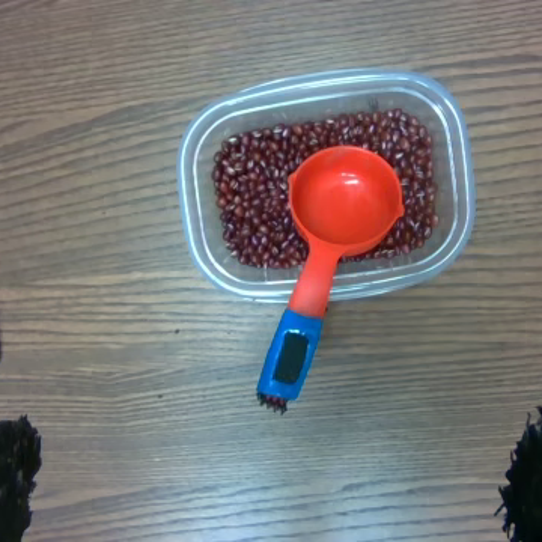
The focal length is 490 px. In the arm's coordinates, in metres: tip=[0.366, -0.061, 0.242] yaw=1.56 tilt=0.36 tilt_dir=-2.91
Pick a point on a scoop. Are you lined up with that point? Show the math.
Scoop: pixel (342, 182)
Going straight down, the gripper lands at: (310, 309)
Offset right in the image ~ 0.016 m
Offset up in the image ~ 0.070 m
Image right, in the arm's axes = (cos(yaw), sin(yaw)) = (cos(1.56), sin(1.56)) = (0.011, 1.000)
Image up, in the arm's axes = (-sin(yaw), cos(yaw)) = (-1.000, 0.011)
Move = offset right * image right + offset up * image up = 0.016 * (0.011, 1.000) + 0.070 * (-1.000, 0.011) = (-0.070, 0.017) m
Target = tip + move = (0.366, -0.061) + (-0.070, 0.017) = (0.296, -0.044) m
Length of the move = sqrt((-0.070)**2 + 0.017**2) = 0.072 m
Lined up (within 0.02 m)? 0.072 >= 0.02, so no
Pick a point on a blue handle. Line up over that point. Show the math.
Blue handle: pixel (289, 359)
Going straight down, the gripper lands at: (310, 309)
Offset right in the image ~ -0.010 m
Offset up in the image ~ -0.025 m
Image right, in the arm's axes = (cos(yaw), sin(yaw)) = (cos(1.56), sin(1.56)) = (0.011, 1.000)
Image up, in the arm's axes = (-sin(yaw), cos(yaw)) = (-1.000, 0.011)
Move = offset right * image right + offset up * image up = -0.010 * (0.011, 1.000) + (-0.025) * (-1.000, 0.011) = (0.025, -0.010) m
Target = tip + move = (0.366, -0.061) + (0.025, -0.010) = (0.391, -0.071) m
Length of the move = sqrt(0.025**2 + (-0.010)**2) = 0.027 m
Already lined up (within 0.02 m)? 0.027 >= 0.02, so no
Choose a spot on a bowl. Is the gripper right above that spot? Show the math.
Bowl: pixel (312, 97)
Going straight down, the gripper lands at: (310, 309)
Offset right in the image ~ -0.001 m
Offset up in the image ~ 0.115 m
Image right, in the arm's axes = (cos(yaw), sin(yaw)) = (cos(1.56), sin(1.56)) = (0.011, 1.000)
Image up, in the arm's axes = (-sin(yaw), cos(yaw)) = (-1.000, 0.011)
Move = offset right * image right + offset up * image up = -0.001 * (0.011, 1.000) + 0.115 * (-1.000, 0.011) = (-0.115, 0.000) m
Target = tip + move = (0.366, -0.061) + (-0.115, 0.000) = (0.251, -0.061) m
Length of the move = sqrt((-0.115)**2 + 0.000**2) = 0.115 m
Lined up (within 0.02 m)? 0.115 >= 0.02, so no
